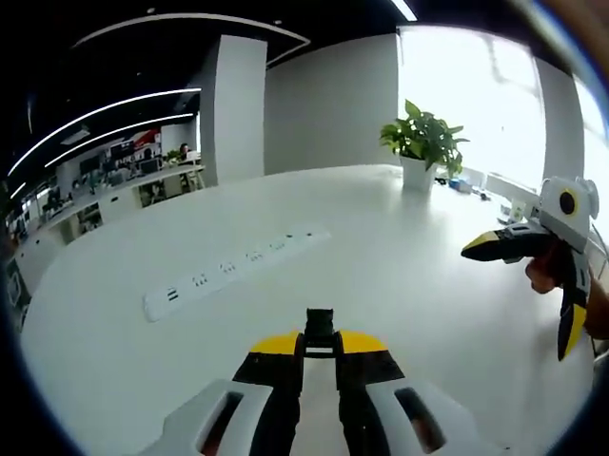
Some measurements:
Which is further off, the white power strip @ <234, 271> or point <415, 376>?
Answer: It would be the white power strip @ <234, 271>.
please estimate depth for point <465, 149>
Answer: 149.5 cm from the camera.
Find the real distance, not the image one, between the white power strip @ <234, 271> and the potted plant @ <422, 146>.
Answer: The distance is about 69.4 cm.
